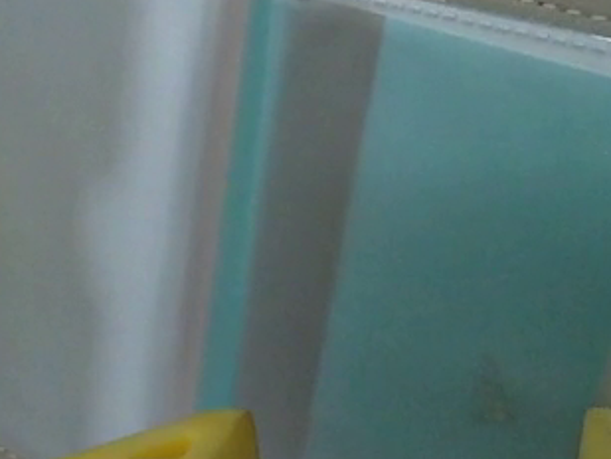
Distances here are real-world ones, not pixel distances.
Please compute the straight-line distance between the spot at pixel (457, 436) and the spot at pixel (350, 82). Answer: about 48 millimetres
What distance is the spot at pixel (350, 82) from the camera at? Answer: about 97 millimetres
i need the depth for the spot at pixel (457, 436) Answer: about 103 millimetres
Say the depth of the spot at pixel (534, 155). Answer: about 88 millimetres
